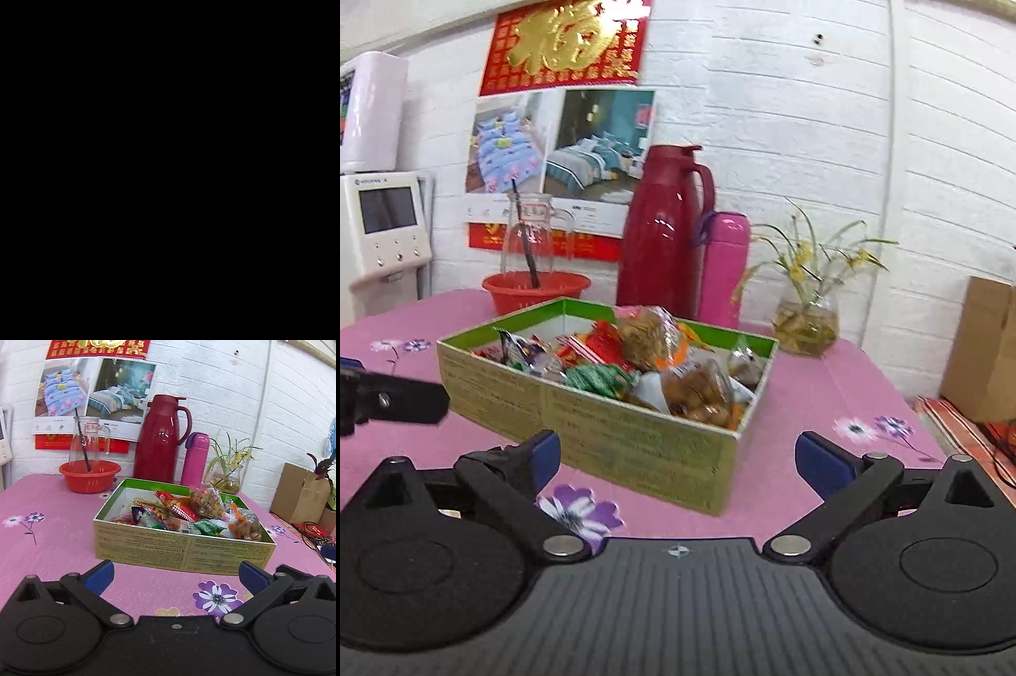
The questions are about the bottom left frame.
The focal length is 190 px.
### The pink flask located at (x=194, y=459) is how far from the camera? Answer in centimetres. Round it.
53

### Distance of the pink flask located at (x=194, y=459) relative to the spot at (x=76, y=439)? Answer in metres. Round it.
0.34

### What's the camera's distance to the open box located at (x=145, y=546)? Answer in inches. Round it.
10

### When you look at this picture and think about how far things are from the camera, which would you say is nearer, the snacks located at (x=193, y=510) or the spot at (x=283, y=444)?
snacks located at (x=193, y=510)

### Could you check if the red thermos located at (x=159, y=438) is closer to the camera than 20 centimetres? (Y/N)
N.

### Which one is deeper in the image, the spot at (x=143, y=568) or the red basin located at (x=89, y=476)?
red basin located at (x=89, y=476)

